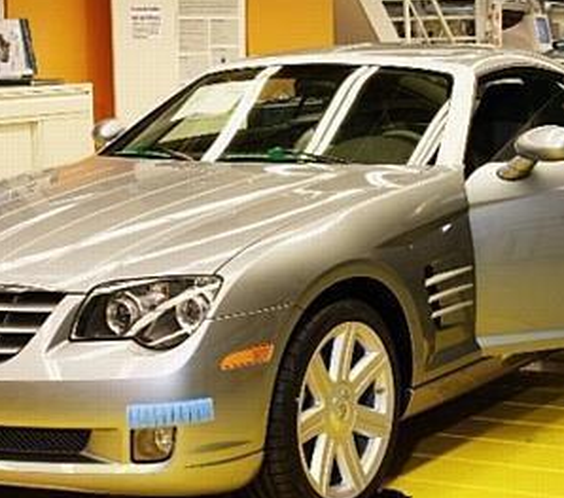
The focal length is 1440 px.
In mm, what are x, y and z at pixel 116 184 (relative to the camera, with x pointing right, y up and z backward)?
(-527, 205, -4604)

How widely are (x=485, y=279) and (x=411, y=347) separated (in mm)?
387

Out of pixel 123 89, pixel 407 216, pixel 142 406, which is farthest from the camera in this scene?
pixel 123 89

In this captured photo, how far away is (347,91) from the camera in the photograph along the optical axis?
498 cm

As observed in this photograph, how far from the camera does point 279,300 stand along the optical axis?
3.80 meters

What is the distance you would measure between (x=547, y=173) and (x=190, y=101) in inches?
57.6

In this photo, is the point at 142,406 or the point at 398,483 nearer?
the point at 142,406

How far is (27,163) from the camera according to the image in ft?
27.7

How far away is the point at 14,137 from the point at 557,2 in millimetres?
31802

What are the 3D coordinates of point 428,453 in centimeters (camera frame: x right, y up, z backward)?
(50, -69, -491)

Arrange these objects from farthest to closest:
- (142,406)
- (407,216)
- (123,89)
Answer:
(123,89) > (407,216) > (142,406)

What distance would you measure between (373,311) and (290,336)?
38cm

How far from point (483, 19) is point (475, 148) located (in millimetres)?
10825

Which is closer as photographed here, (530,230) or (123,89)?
(530,230)

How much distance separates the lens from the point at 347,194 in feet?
14.0

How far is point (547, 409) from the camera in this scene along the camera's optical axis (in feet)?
17.8

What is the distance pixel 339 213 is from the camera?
4.11 metres

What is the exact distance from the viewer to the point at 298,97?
5084mm

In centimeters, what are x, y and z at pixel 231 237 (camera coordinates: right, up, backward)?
(-14, 3, -392)

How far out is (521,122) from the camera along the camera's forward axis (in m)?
5.14

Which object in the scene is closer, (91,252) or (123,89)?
(91,252)

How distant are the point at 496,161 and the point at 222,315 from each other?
4.65 ft

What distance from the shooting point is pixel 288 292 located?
3827 millimetres
